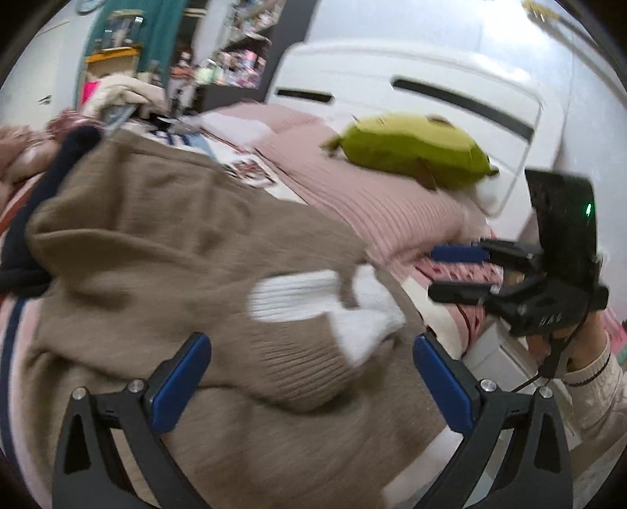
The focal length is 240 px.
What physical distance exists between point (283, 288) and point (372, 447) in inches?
5.07

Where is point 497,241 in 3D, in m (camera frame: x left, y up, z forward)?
(-0.182, 0.022, 0.183)

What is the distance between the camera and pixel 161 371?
2.77 inches

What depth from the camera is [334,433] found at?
4.94 inches

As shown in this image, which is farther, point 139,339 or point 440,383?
point 139,339

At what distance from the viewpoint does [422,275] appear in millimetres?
355

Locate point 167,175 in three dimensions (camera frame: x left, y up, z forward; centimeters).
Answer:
(19.0, 11.7, 25.8)

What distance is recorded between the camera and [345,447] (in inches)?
4.56

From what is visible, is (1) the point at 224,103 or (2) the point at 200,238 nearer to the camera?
(2) the point at 200,238

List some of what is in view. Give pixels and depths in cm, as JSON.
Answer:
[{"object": "pink ribbed pillow", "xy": [376, 212], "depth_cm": 37.3}, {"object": "crumpled brown knit sweater", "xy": [165, 251], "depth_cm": 20.2}, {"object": "green plush toy", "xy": [412, 151], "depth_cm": 42.4}, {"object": "white cabinet", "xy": [501, 356], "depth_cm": 35.7}]

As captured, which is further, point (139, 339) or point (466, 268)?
point (466, 268)

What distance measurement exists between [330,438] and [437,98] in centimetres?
85.8

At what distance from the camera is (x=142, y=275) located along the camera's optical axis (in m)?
0.180

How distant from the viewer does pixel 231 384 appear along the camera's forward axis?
0.140m

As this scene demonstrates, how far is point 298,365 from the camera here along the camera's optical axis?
132mm

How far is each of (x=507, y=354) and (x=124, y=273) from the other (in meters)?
0.632

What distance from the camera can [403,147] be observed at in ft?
1.415

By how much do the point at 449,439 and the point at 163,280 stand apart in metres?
0.311
